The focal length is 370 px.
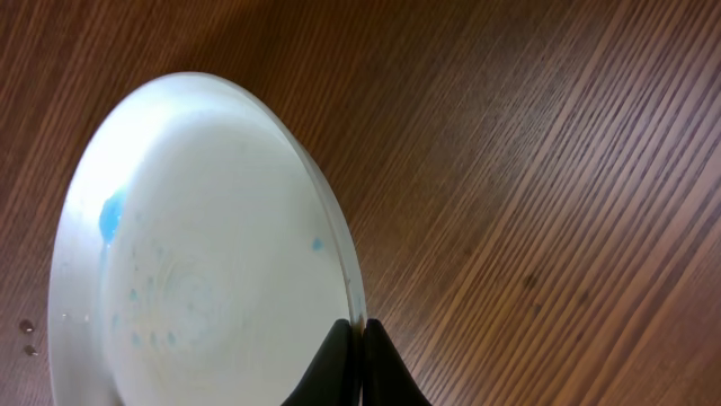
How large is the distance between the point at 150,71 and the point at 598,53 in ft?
0.844

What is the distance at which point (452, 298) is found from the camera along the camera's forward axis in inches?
9.26

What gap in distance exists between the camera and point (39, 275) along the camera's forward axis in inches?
8.31

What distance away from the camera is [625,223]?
237 mm

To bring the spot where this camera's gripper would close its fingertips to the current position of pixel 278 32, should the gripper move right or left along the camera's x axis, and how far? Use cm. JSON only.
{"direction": "left", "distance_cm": 4.2}

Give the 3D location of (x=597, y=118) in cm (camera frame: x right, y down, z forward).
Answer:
(14.8, -5.1, 22.3)

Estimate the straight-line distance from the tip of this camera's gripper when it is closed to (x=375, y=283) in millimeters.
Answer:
136

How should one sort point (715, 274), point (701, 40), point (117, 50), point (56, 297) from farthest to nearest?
point (715, 274) → point (701, 40) → point (117, 50) → point (56, 297)

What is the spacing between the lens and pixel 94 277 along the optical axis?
0.151 m

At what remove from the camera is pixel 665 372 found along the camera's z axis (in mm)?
262

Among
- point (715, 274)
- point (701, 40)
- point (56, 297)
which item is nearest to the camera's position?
point (56, 297)

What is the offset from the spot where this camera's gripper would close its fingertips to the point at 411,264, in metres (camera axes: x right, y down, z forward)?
(0.034, 0.004, 0.134)

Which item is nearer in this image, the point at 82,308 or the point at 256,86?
the point at 82,308

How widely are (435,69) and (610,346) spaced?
226mm

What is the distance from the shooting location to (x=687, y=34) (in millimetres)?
218

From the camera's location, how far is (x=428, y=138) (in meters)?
0.215

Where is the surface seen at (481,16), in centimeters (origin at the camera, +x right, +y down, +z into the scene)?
(7.1, -10.5, 20.6)

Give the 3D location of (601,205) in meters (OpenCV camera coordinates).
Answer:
(0.157, 0.003, 0.233)

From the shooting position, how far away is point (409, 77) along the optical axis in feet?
0.684

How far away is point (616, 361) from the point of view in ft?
0.842

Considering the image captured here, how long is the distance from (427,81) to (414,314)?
0.143 metres

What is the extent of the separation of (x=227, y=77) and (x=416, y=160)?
117 millimetres

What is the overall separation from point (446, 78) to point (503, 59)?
1.38 inches

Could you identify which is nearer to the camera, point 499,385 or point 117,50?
point 117,50

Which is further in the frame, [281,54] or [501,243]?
[501,243]

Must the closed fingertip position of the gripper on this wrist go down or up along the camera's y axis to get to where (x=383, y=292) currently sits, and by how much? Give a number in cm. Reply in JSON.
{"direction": "down", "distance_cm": 2.2}

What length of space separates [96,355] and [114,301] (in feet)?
0.086
